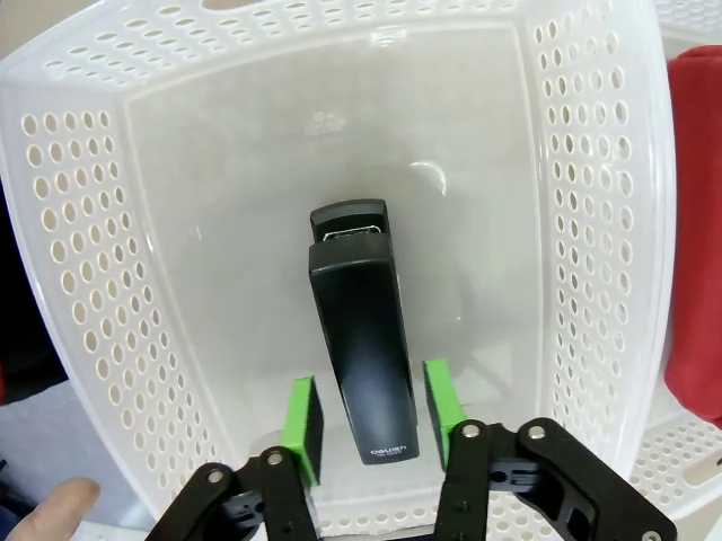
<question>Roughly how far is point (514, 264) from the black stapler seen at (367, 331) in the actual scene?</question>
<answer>Around 8.7 cm</answer>
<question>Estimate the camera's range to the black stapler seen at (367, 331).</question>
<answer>Around 13.8 cm</answer>
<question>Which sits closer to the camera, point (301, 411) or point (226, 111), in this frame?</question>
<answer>Point (301, 411)</answer>
